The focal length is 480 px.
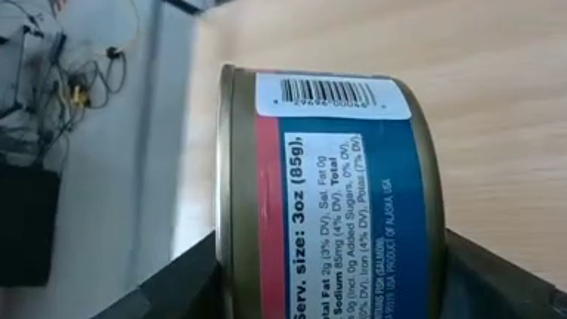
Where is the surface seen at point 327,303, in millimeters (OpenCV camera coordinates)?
(8, 26, 85)

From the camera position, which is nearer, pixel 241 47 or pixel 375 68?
pixel 375 68

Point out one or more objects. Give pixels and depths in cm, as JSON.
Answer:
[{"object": "tin", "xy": [330, 242], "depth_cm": 8.4}]

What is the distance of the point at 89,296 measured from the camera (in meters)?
2.175

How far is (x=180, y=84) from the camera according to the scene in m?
2.012

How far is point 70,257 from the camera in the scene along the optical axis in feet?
7.650

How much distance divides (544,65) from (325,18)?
118 millimetres

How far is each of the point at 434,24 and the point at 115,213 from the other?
2123 millimetres

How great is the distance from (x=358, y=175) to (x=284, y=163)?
0.045 feet

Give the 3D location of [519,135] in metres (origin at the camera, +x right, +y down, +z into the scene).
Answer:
(0.093, -0.010, 0.187)

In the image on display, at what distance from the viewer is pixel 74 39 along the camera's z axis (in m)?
2.697

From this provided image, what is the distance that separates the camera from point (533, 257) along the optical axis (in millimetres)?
175

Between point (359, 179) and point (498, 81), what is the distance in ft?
0.446

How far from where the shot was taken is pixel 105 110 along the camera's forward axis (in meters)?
2.360

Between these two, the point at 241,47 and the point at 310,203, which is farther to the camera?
the point at 241,47

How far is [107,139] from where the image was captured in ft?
7.559

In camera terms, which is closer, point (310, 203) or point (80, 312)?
point (310, 203)

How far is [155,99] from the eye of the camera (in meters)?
2.105
